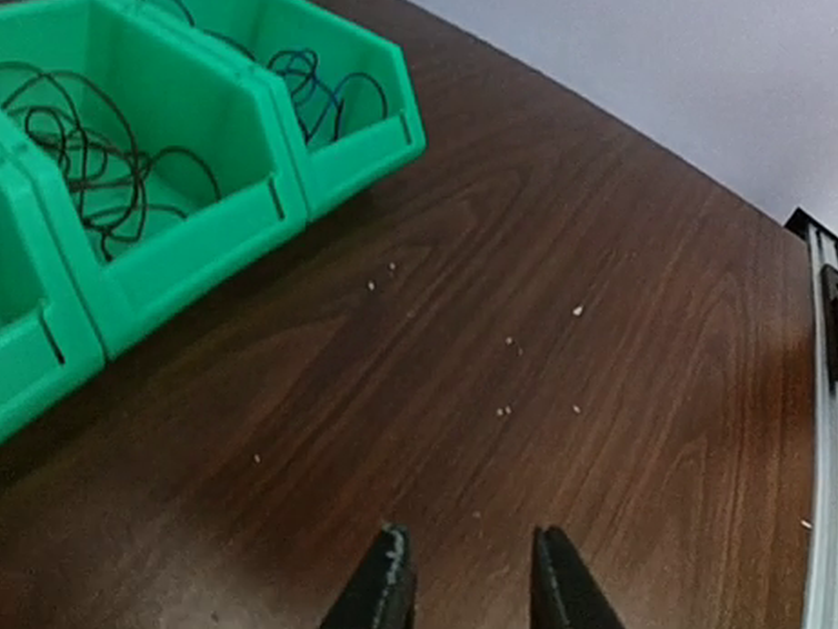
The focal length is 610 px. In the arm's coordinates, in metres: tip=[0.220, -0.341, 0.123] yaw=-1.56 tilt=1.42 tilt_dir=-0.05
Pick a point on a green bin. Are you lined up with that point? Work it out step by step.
Green bin: at (239, 17)
Spot straight below the gripper: below the image
Gap right in the image ≈ -0.152 m
Gap up in the image ≈ 0.347 m
Image right, in the arm's axes = (cos(yaw), sin(yaw)) = (cos(-1.56), sin(-1.56)) = (0.011, -1.000)
Image up, in the arm's axes = (-sin(yaw), cos(yaw)) = (1.000, 0.011)
Move = gap right × image right + gap up × image up = -0.152 × (0.011, -1.000) + 0.347 × (1.000, 0.011) = (0.345, 0.156) m
Goal = tip + move = (0.220, -0.341) + (0.345, 0.156) = (0.565, -0.185) m
Length of the move = √(0.345² + 0.156²) = 0.379 m
Lined up (within 0.02 m)? 0.379 ≥ 0.02, so no
